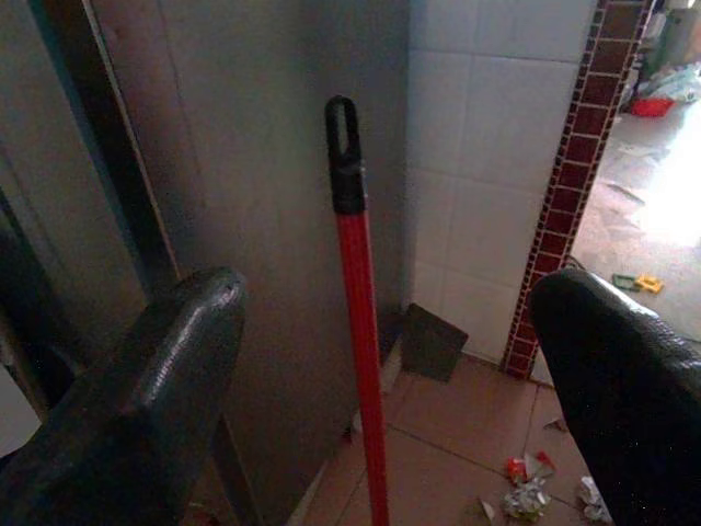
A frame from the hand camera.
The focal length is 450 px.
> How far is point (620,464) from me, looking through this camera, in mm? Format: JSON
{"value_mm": 71}
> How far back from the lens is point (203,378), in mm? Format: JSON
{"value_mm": 76}
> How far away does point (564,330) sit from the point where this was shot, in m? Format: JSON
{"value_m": 0.090}
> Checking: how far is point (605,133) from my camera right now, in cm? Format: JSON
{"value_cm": 77.8}
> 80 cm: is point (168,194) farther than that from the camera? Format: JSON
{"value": false}
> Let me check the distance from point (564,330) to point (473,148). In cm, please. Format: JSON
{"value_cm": 87.5}
